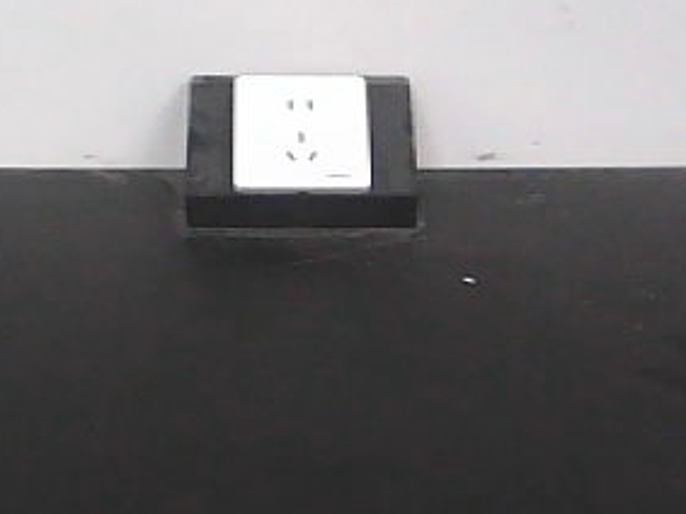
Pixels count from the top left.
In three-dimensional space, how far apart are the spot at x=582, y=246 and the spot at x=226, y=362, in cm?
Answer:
roughly 24.8 cm
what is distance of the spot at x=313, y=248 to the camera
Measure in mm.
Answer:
roughly 735 mm
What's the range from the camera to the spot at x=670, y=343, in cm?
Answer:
roughly 64.9 cm
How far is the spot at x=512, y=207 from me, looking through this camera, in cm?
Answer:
roughly 78.7 cm
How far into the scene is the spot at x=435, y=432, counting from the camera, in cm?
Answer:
roughly 57.8 cm
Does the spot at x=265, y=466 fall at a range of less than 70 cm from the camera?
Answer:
yep
